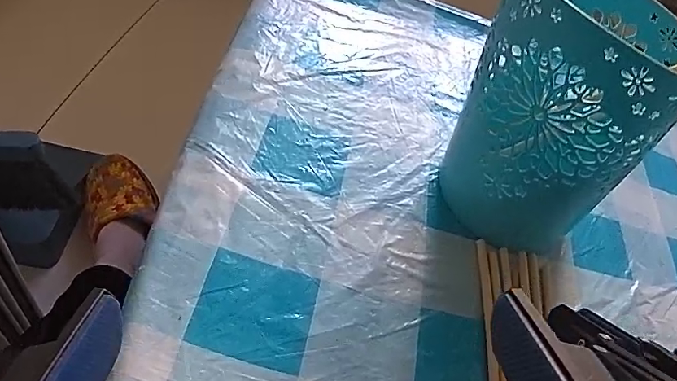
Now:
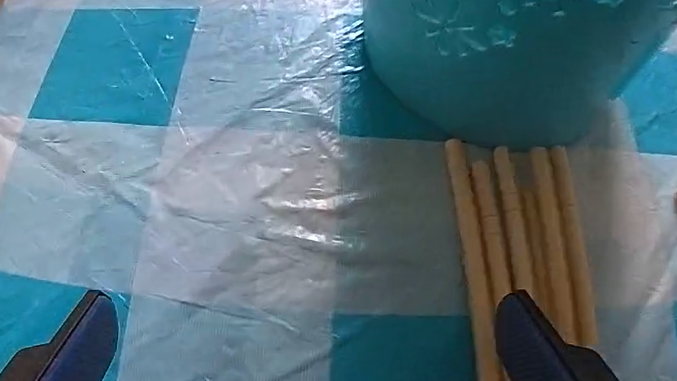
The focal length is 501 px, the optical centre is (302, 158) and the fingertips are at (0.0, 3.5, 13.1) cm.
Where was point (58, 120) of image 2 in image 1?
[270, 178]
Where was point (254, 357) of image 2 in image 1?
[383, 319]
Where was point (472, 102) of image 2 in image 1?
[494, 223]
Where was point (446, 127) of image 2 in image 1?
[477, 233]
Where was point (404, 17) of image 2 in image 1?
[472, 174]
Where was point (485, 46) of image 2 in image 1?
[511, 195]
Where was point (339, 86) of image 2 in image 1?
[426, 202]
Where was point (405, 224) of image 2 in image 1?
[455, 274]
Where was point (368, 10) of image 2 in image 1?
[446, 166]
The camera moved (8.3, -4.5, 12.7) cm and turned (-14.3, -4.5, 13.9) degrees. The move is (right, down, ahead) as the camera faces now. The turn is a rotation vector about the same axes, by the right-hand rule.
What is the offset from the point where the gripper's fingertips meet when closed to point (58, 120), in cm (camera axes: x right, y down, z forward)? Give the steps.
Same point in image 1: (270, 178)
Lens distortion: too large to triangulate
Estimated depth ≈ 15.7 cm
Right of the camera ≈ -8.4 cm
Down from the camera ≈ -1.3 cm
From the fingertips = (right, down, depth) - fingertips = (-8.4, -1.3, 15.7) - (0.0, 3.5, 13.1) = (-8.4, -4.8, 2.6) cm
Between the fingers? no
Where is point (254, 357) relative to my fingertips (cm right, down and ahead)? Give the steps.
Same point in image 1: (383, 319)
Lens distortion: small
Corrected for the turn = (383, 319) rotated by (14.3, 4.5, -13.9) degrees = (440, 164)
Shift in y = 164 - 357 = -193 px
Pixels from centre = 164 - 158 = 6 px
Depth = (focal length · move down - pixels from centre · move ahead) / shift = (501 · (-4.5) - 6 · 12.7) / (-193) = (-2254.5 - 76.2) / (-193) = -2330.7 / (-193) = 12.1 cm
Right of the camera ≈ -1.2 cm
Down from the camera ≈ 5.1 cm
From the fingertips = (right, down, depth) - fingertips = (-1.2, 5.1, 12.1) - (0.0, 3.5, 13.1) = (-1.2, 1.6, -1.0) cm
Between the fingers? maybe
